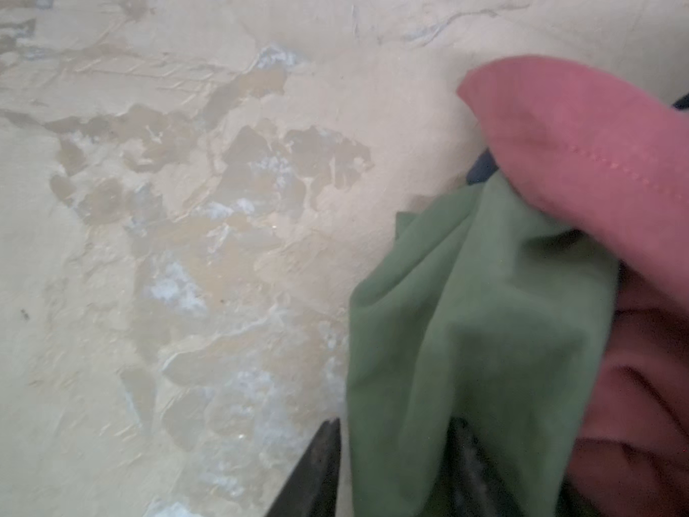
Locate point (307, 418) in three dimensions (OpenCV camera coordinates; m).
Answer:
(-0.012, 0.052, 0.124)

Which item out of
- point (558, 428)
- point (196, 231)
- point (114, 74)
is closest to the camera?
point (558, 428)

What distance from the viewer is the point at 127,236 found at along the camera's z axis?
146 mm

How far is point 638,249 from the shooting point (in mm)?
67

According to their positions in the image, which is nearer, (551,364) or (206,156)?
(551,364)

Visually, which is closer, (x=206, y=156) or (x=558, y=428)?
(x=558, y=428)

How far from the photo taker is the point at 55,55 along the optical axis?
0.555 feet

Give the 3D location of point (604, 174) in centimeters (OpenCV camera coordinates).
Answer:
(6.0, -1.8, 7.0)

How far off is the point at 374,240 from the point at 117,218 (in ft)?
0.331

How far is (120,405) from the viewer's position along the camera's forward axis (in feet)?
0.433

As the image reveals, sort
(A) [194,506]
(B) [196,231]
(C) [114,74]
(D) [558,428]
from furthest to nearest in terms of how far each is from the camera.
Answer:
(C) [114,74]
(B) [196,231]
(A) [194,506]
(D) [558,428]

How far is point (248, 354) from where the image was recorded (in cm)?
13.1

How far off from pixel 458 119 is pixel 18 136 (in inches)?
7.23

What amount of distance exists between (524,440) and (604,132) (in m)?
0.071

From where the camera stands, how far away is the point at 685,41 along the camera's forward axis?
0.140 m

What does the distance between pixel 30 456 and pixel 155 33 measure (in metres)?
0.162

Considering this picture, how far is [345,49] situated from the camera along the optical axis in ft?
0.513

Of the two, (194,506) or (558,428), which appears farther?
(194,506)

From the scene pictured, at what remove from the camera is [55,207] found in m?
0.152

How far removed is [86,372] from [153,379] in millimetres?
24

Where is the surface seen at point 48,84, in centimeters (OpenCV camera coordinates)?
(-12.5, -7.1, 16.6)

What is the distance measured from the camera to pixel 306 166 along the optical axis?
0.145 meters
